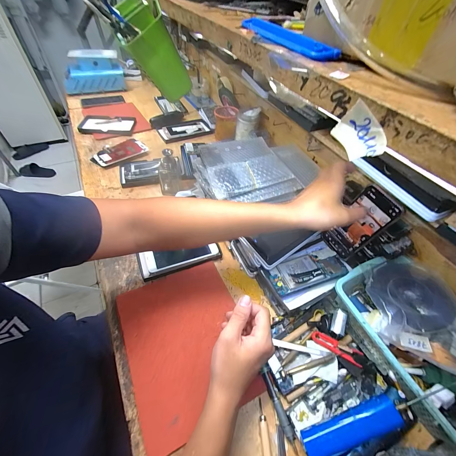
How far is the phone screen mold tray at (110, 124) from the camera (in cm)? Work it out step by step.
Edges: (78, 125), (134, 127)
Physical size parallel to the image plane: about 20.2 cm
Size in the image = sqrt((134 - 78)^2 + (127 - 125)^2) = 56 px
Focal length: about 230 px
Distance from the camera = focal length * physical size / size in the image = 230 * 20.2 / 56 = 83.0 cm
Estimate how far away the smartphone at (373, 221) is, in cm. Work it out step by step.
Edges: (388, 197), (336, 253)
Physical size parallel to the image plane: about 14.9 cm
Size in the image = sqrt((388 - 336)^2 + (253 - 197)^2) = 76 px
Distance from the camera = focal length * physical size / size in the image = 230 * 14.9 / 76 = 45.1 cm
